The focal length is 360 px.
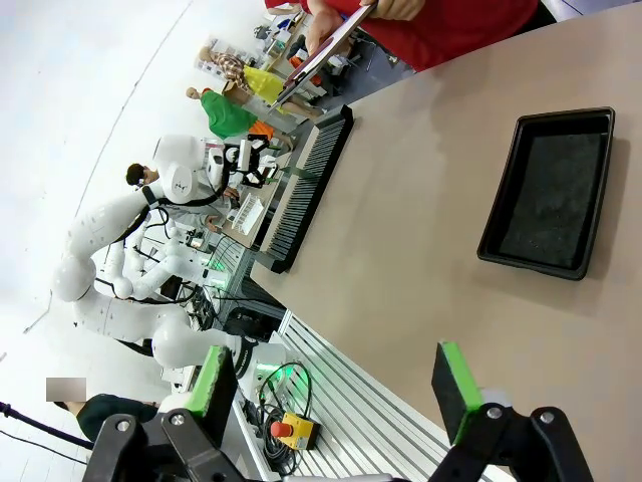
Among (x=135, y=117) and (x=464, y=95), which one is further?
(x=135, y=117)

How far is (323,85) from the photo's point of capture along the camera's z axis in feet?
13.85

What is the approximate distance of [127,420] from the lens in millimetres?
89

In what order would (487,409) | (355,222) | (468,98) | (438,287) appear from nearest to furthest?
(487,409)
(438,287)
(468,98)
(355,222)

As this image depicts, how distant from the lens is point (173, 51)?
4426mm

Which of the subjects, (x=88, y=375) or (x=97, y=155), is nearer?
(x=88, y=375)

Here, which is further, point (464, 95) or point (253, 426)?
point (253, 426)

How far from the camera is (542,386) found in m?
0.28

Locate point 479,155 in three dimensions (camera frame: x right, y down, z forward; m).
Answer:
(0.226, -0.134, 0.474)

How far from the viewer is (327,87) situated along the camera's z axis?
13.848ft

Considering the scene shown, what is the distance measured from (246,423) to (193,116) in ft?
15.82

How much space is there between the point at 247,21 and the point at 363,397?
5.63 m

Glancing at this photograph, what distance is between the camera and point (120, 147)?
450.3 cm

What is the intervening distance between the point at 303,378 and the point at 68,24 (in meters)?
5.88

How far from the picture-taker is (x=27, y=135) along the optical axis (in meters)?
3.80

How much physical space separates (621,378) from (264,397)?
0.97m

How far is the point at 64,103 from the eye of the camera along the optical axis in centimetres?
395.6

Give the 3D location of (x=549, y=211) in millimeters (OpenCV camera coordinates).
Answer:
(240, -39, 330)

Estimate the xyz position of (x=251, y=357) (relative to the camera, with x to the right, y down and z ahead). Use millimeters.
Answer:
(-207, 317, 1001)

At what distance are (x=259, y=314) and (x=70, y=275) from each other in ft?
5.45

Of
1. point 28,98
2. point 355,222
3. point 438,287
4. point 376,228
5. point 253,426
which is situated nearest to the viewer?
point 438,287

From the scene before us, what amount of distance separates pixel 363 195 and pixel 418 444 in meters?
0.49

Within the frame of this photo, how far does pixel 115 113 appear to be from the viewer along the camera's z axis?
170.69 inches
